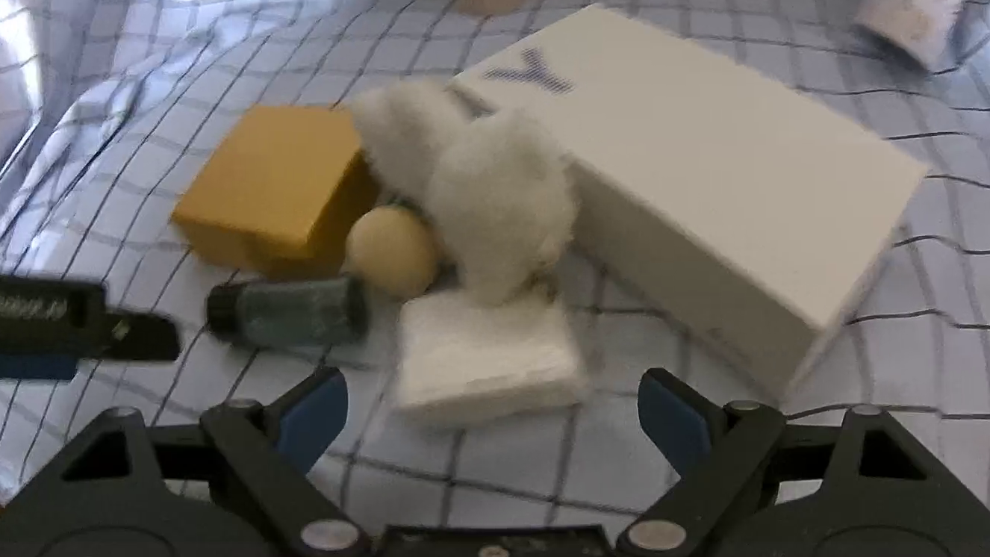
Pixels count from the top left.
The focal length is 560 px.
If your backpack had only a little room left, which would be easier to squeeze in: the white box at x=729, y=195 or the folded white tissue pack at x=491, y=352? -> the folded white tissue pack
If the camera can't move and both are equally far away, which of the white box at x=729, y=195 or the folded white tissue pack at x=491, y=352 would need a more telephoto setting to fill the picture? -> the folded white tissue pack
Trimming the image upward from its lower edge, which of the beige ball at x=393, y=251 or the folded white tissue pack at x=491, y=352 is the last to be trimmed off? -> the beige ball
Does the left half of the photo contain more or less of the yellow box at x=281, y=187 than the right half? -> more
